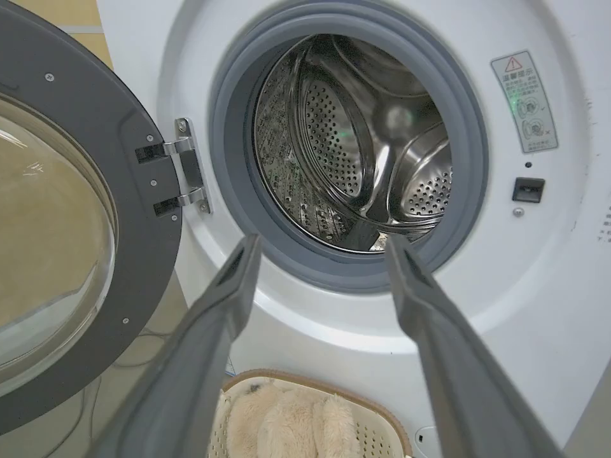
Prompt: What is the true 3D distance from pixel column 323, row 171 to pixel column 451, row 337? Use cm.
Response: The distance is about 68.5 centimeters.

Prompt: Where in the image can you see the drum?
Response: column 328, row 152

